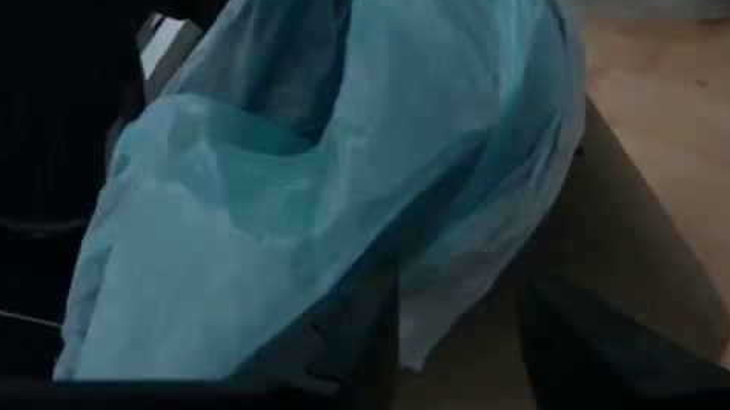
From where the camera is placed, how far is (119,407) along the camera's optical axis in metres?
0.037

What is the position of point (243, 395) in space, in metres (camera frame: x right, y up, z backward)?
(-0.009, -0.014, -0.036)

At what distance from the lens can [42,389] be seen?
0.038m

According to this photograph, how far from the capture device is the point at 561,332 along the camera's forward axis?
7.4 cm

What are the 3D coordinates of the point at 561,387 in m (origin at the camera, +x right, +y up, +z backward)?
(0.031, -0.029, -0.076)

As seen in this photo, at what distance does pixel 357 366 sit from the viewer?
0.210 feet

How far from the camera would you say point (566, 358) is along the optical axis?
2.87 inches

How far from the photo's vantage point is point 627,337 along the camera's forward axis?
6.7 cm

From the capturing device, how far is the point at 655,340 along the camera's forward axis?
6.5 cm

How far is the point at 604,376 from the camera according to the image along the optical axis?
0.061 m

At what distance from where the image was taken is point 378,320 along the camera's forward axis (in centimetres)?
7.7

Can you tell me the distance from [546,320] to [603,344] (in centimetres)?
1.6

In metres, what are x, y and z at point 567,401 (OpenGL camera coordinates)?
(0.031, -0.030, -0.073)
